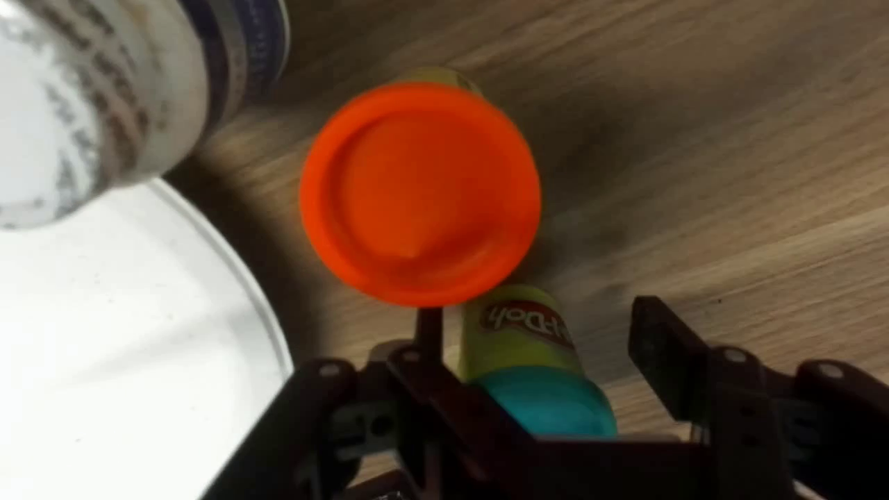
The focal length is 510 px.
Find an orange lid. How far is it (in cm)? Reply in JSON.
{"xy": [421, 185], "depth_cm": 10.8}
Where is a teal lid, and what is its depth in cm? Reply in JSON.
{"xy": [557, 403], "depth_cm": 13.1}
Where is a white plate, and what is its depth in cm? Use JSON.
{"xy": [146, 367], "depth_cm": 20.7}
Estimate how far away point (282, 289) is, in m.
0.187
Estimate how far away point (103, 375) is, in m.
0.210
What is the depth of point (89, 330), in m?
0.197
